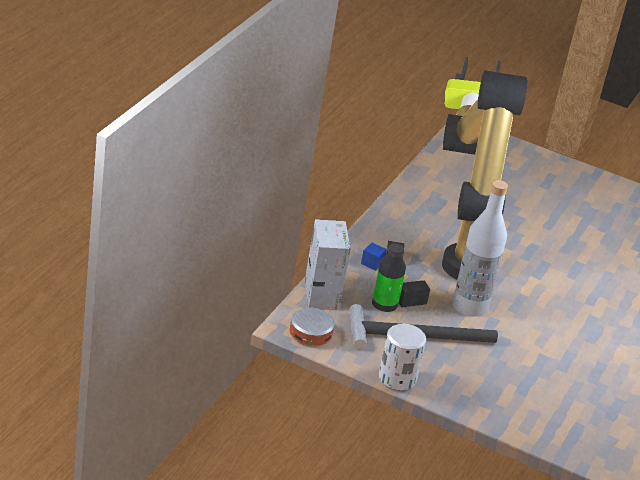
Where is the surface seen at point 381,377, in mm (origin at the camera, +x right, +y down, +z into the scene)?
(117, 262, 3041)

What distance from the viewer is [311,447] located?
161.55 inches

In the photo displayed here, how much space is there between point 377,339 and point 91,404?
0.690 meters

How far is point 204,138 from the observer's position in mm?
3466

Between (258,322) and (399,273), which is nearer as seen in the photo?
(399,273)

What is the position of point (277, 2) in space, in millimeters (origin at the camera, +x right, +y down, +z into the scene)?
(-95, -531, 3572)

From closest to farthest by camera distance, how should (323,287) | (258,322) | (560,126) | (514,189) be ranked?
(323,287)
(514,189)
(258,322)
(560,126)

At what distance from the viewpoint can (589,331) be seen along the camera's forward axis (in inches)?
128.79

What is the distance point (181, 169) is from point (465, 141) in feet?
2.008

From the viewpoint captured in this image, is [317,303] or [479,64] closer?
[317,303]

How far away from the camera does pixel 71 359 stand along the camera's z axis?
4.250 m

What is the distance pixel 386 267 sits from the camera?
3.174 meters

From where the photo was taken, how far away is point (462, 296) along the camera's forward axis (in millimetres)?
3240

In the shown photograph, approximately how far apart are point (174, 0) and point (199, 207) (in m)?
2.533

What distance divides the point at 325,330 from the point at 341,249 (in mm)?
162

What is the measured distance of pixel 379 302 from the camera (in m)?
3.221

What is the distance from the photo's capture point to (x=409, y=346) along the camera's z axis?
9.757 feet
